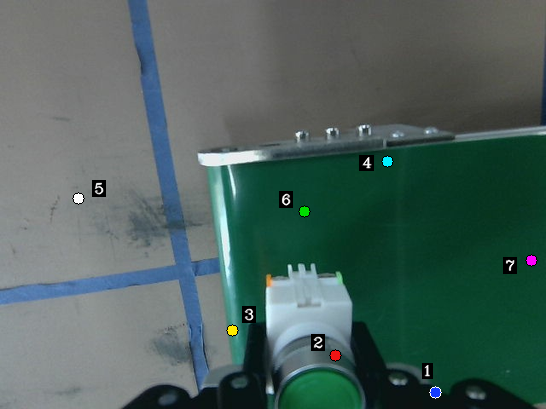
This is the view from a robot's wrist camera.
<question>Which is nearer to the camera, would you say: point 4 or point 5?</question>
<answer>Should be point 4.</answer>
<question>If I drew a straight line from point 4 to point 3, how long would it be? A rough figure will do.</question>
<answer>That's roughly 109 mm.</answer>
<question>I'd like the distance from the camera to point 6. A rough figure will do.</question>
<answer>It's about 179 mm away.</answer>
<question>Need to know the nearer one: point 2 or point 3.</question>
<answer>Pretty sure it's point 2.</answer>
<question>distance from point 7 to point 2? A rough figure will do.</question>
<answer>About 136 mm apart.</answer>
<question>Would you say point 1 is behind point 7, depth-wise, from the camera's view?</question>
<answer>Nope.</answer>
